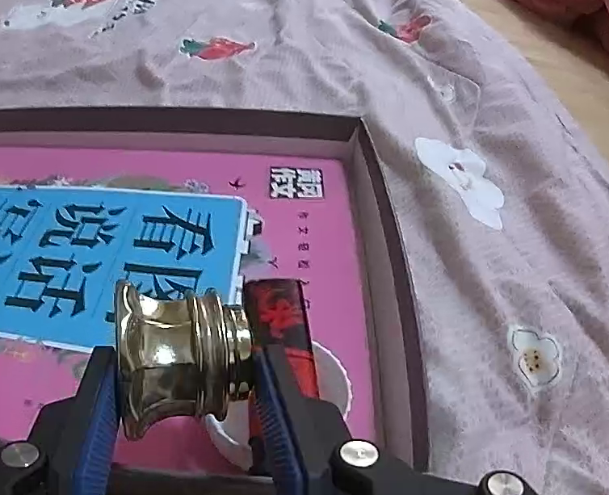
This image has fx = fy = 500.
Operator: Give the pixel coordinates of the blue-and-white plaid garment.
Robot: This photo doesn't show any blue-and-white plaid garment.
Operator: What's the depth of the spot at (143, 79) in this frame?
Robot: 39.2 centimetres
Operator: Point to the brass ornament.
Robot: (183, 353)
